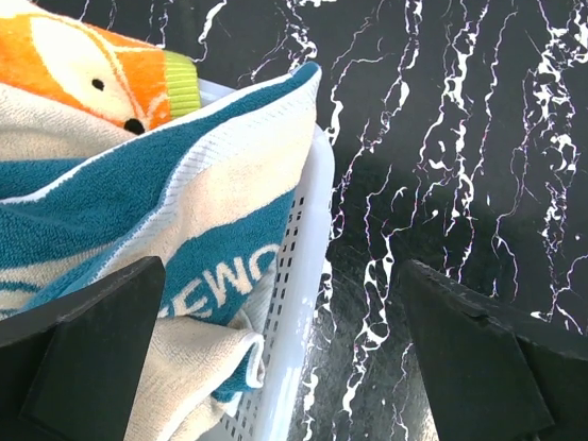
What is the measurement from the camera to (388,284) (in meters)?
0.370

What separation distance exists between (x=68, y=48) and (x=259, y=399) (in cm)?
23.6

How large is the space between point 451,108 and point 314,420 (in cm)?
31.9

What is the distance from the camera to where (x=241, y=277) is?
0.253 meters

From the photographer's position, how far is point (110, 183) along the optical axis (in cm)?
20.6

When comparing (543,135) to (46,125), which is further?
(543,135)

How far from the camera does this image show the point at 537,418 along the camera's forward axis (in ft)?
0.230

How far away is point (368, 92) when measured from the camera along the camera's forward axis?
1.318ft

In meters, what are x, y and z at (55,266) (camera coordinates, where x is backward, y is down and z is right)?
(-0.177, 0.020, -0.104)

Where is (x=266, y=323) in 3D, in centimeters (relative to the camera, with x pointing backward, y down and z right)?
(-26.7, 6.6, -1.8)

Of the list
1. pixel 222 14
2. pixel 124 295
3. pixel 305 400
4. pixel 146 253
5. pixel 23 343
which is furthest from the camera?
pixel 222 14

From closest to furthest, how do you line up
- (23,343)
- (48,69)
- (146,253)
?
(23,343), (146,253), (48,69)

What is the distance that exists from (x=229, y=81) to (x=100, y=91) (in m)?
0.142

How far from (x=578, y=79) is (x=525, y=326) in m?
0.483

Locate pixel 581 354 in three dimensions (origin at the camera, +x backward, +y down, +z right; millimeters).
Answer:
(-70, 23, 48)

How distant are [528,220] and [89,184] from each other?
392 millimetres

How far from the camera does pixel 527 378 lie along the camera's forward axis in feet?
0.239

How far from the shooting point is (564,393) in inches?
2.50

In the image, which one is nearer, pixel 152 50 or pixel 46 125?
pixel 46 125

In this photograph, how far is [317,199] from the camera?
0.857 feet

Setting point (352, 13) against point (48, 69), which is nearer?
point (48, 69)

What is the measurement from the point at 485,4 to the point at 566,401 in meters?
0.495

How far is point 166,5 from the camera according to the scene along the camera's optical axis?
14.90 inches
